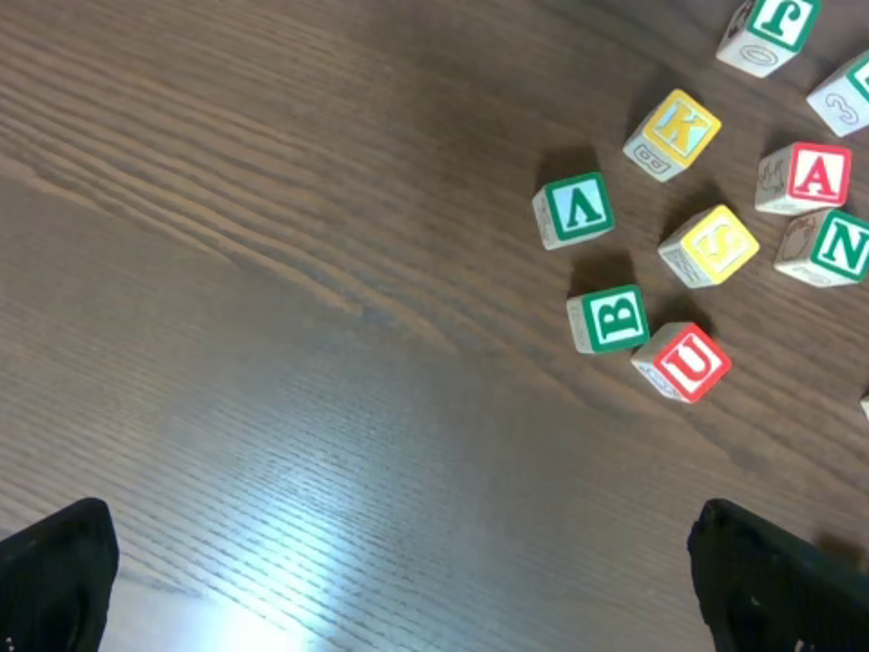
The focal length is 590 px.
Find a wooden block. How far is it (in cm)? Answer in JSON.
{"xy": [676, 133], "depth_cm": 29.7}
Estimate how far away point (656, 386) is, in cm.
32.4
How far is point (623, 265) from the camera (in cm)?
32.7
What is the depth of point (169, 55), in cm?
33.6
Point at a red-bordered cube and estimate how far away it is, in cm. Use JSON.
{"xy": [679, 361], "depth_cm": 29.5}
